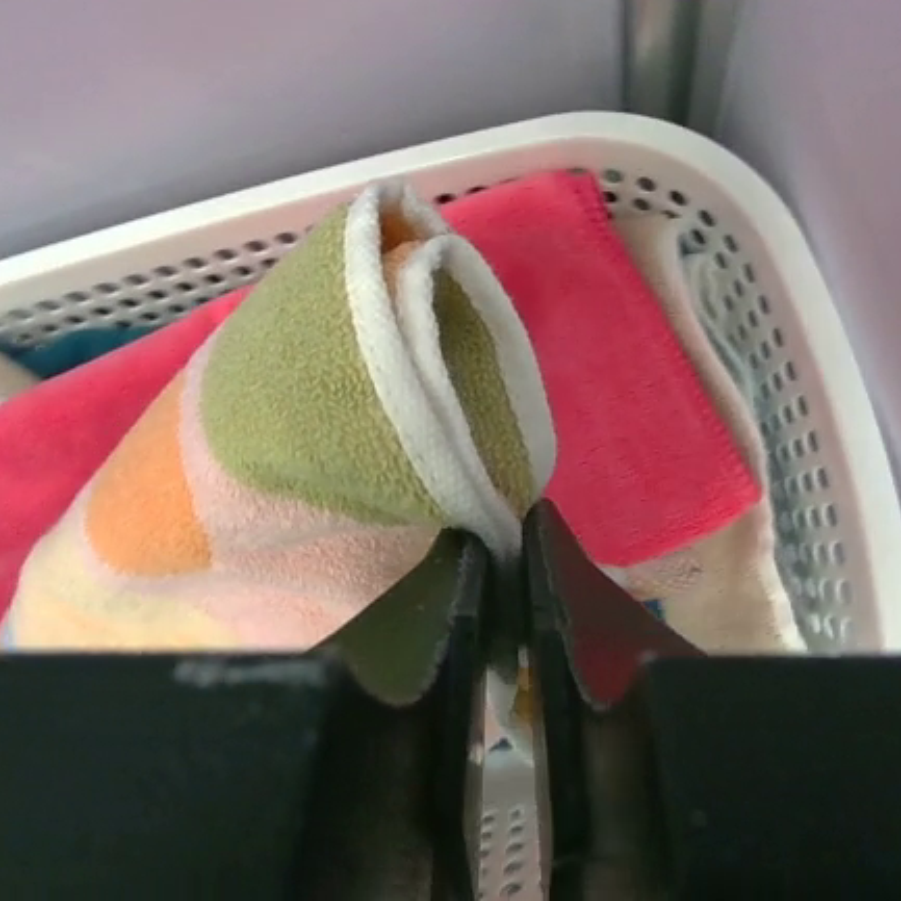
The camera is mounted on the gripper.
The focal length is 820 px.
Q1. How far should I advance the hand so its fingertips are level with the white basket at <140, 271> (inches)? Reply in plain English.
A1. The along-axis distance from the fingertips to the white basket at <140, 271> works out to 5.5 inches.

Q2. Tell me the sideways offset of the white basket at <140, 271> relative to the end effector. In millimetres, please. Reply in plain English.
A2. Measured sideways from the fingers, the position of the white basket at <140, 271> is 129 millimetres left.

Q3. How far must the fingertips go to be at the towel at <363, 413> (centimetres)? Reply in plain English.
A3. The towel at <363, 413> sits 4.2 centimetres from the gripper's fingertips.

